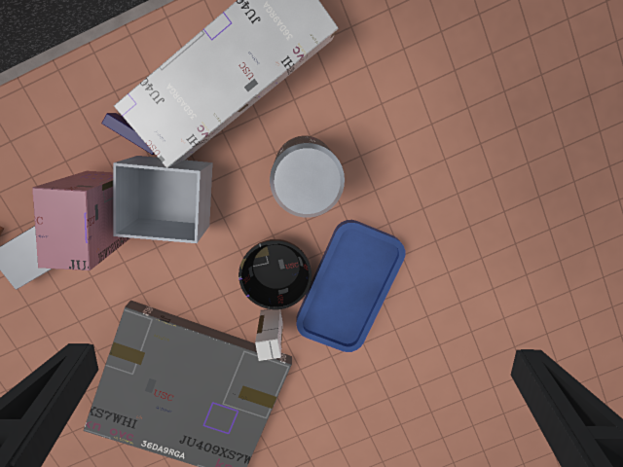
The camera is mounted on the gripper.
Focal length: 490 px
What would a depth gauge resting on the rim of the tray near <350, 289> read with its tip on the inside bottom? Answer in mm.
8 mm.

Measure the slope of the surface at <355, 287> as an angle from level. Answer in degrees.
0°.

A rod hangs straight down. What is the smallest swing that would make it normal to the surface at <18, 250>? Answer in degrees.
0°.

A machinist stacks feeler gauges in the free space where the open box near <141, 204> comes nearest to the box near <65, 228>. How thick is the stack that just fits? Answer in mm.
7 mm.

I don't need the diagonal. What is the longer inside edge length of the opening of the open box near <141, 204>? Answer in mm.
77 mm.

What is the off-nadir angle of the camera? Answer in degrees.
15°.

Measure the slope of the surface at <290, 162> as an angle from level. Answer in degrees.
0°.

